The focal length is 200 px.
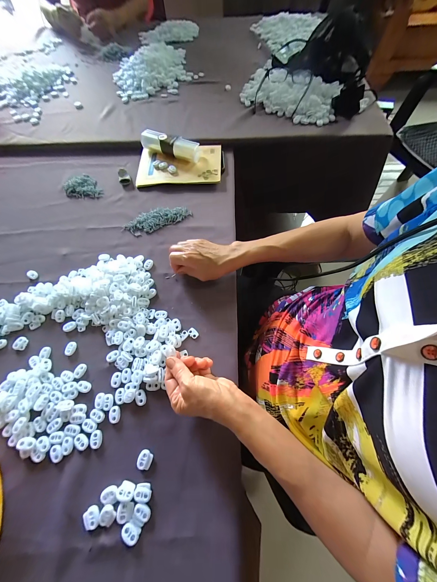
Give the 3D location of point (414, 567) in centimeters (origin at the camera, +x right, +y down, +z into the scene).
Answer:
(15.7, 22.1, 16.3)

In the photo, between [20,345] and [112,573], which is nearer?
[112,573]

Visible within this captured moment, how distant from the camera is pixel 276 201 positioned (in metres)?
0.709

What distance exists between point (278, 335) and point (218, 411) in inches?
5.47

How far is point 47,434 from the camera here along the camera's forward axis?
30.0cm

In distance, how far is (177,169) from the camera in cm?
51.1

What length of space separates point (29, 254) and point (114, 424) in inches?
15.73

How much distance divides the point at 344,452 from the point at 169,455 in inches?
8.71

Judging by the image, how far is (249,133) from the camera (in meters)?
0.544

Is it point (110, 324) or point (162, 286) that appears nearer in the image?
point (110, 324)

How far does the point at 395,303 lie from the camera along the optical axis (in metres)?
0.181

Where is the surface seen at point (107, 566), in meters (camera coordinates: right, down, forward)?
(-0.131, 0.324, 0.240)

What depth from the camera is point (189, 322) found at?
1.181 feet

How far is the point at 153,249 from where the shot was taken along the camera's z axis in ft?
1.413

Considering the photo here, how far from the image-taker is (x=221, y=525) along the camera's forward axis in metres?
0.253

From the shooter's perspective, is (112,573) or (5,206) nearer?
(112,573)

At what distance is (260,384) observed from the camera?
321 mm

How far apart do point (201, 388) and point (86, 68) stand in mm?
1194

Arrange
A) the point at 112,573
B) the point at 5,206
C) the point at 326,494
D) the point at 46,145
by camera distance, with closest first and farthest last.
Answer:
1. the point at 326,494
2. the point at 112,573
3. the point at 5,206
4. the point at 46,145

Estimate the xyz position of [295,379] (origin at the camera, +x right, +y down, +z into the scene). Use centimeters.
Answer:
(10.1, 11.7, 26.9)

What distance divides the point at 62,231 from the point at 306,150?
24.98 inches

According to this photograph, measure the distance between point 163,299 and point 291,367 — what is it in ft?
0.797

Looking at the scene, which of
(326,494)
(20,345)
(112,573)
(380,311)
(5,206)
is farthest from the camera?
(5,206)
